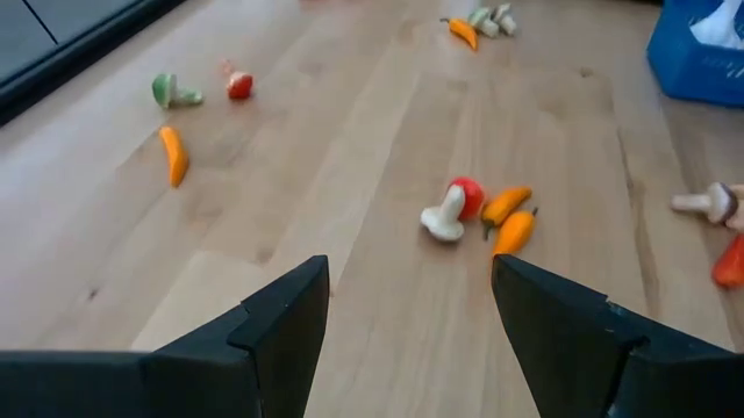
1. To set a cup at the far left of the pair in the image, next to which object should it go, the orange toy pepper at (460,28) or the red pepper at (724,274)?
the orange toy pepper
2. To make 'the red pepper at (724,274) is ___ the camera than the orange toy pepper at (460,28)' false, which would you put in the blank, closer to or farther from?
farther from
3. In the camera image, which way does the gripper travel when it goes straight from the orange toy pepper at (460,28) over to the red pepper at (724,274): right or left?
right
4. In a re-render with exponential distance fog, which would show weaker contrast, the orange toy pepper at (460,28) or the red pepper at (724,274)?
the orange toy pepper
